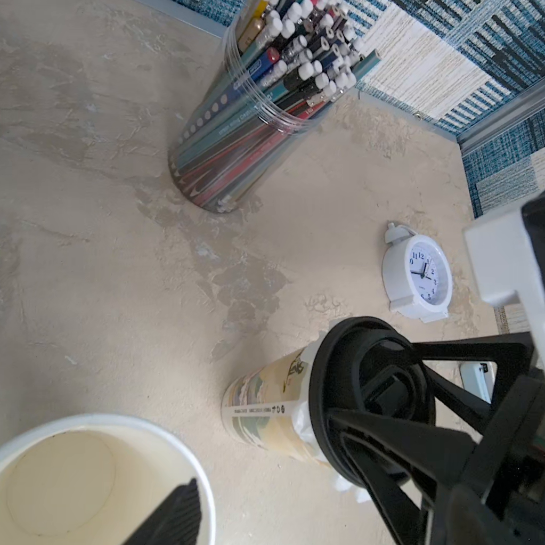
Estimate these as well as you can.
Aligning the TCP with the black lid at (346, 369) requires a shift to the right.
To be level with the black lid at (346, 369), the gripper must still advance ninety-seven millimetres.
